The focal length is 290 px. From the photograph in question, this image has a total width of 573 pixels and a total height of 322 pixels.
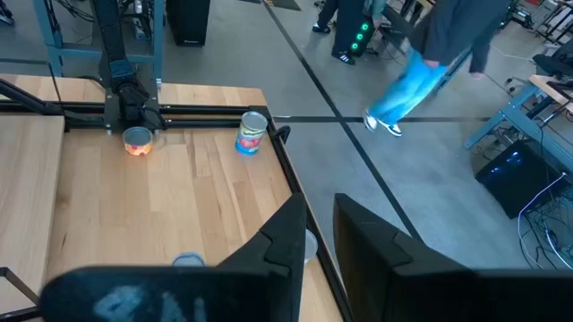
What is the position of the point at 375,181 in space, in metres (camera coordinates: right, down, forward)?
(0.674, 0.165, 2.193)

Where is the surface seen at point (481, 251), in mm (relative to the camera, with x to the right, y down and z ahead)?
(1394, 663, 2060)

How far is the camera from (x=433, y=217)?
2140 mm

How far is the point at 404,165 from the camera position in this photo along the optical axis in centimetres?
244.7

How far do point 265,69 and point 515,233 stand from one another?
2.524 m

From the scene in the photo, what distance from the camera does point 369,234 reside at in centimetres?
7.3

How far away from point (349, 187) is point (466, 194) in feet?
3.787

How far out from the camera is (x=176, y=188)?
0.665 m

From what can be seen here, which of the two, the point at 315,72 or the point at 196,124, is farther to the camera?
the point at 315,72

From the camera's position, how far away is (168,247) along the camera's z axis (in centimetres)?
57.4

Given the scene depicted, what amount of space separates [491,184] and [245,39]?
8.845ft

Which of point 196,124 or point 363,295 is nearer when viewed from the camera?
point 363,295

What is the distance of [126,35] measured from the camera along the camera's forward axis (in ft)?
6.416

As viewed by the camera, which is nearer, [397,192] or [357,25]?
[397,192]

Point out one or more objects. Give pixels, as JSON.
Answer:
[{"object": "person", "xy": [421, 63]}]

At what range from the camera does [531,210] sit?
92.14 inches

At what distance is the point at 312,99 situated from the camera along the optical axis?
2649mm

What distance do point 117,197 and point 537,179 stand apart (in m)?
2.805
